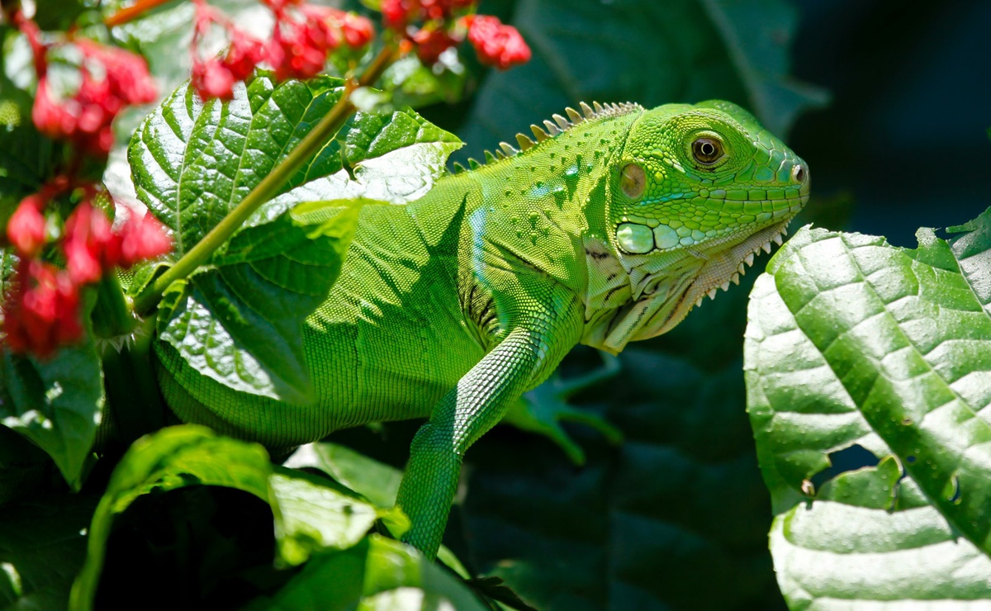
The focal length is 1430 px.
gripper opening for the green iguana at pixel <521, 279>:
5.7 centimeters.
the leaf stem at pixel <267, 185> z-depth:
29.1 centimeters.
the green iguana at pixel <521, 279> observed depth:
38.7 centimeters.
